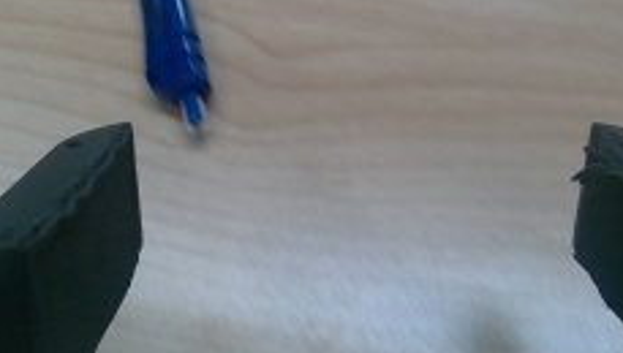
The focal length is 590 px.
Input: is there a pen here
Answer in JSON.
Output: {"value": true}
